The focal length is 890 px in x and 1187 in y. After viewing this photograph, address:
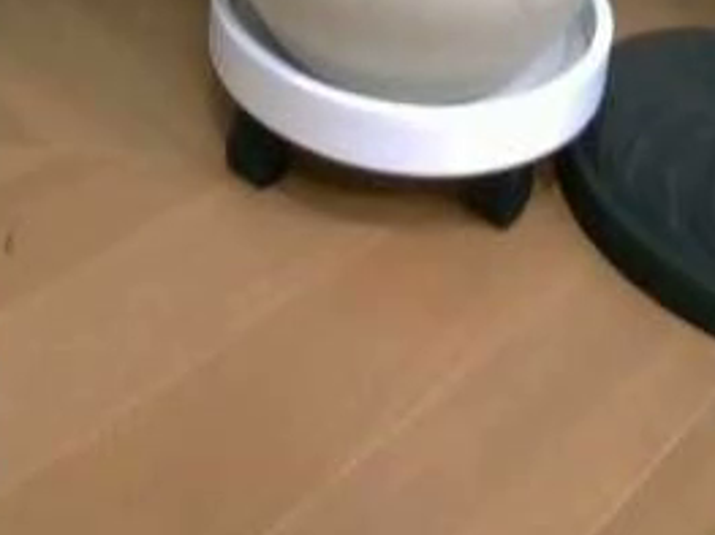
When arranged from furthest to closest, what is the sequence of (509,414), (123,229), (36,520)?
(123,229) → (509,414) → (36,520)

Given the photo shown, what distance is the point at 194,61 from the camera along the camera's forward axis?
98.4 centimetres

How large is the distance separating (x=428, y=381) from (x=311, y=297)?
11.8cm

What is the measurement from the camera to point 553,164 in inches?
35.14

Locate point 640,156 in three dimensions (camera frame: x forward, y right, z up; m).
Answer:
(0.836, 0.255, 0.075)

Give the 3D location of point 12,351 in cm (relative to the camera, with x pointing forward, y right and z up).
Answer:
(67.0, -27.7, -5.0)

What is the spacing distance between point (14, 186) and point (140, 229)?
0.14 metres

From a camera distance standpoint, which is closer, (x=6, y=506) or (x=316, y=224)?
(x=6, y=506)

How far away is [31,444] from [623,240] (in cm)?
51.0

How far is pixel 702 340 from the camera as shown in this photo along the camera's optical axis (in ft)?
2.46

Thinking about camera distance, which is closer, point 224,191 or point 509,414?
point 509,414

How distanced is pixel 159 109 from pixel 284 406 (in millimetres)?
359

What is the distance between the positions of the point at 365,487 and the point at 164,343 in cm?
19.1

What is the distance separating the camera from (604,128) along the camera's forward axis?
86.0 cm

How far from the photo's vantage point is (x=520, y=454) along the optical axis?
65.4cm

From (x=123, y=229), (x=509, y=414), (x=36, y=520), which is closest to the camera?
(x=36, y=520)

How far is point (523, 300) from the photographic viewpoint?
2.514ft

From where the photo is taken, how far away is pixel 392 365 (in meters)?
0.70

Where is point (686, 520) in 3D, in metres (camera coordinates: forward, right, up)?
(0.630, 0.228, -0.133)

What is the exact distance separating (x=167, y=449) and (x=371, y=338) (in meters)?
0.19

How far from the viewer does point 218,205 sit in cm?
81.8

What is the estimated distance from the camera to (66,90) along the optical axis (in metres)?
0.93

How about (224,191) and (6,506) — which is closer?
(6,506)
